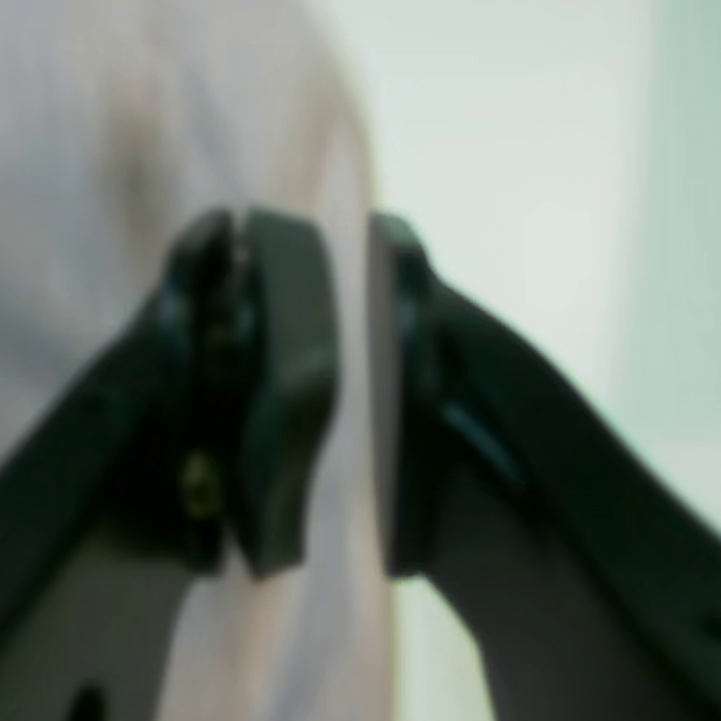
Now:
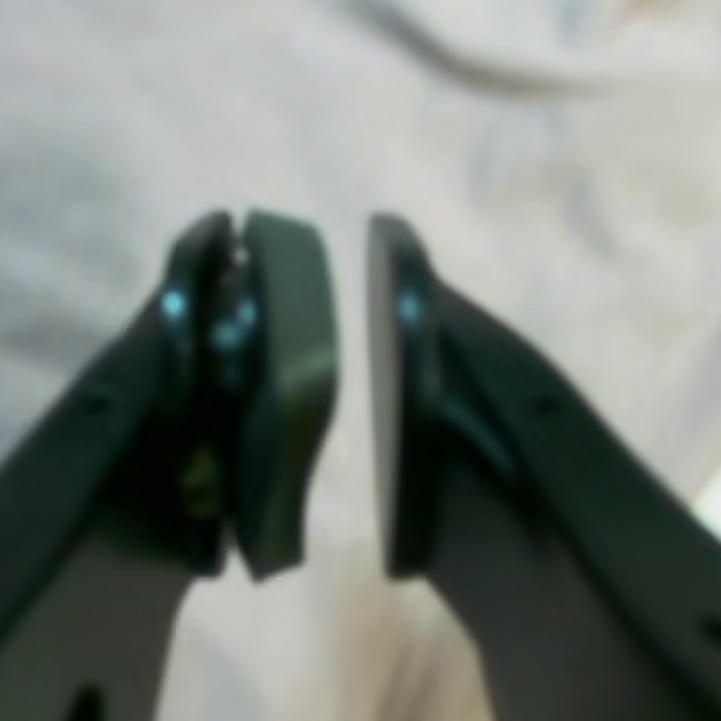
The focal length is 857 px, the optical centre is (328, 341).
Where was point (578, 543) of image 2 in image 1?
on the gripper
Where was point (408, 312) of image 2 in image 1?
on the gripper
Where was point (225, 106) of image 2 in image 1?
out of view
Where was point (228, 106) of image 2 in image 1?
out of view
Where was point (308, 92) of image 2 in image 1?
out of view
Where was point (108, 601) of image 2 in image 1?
on the gripper
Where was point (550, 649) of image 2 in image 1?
on the gripper
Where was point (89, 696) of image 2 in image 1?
on the gripper
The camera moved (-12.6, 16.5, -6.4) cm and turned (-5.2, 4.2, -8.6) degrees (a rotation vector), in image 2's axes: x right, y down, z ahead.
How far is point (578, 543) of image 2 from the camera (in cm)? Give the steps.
Same point in image 1: it moves with the camera, so can't triangulate
Estimated depth ≈ 6.7 cm
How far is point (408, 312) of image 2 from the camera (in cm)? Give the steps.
Same point in image 1: it moves with the camera, so can't triangulate
Estimated depth ≈ 9.4 cm
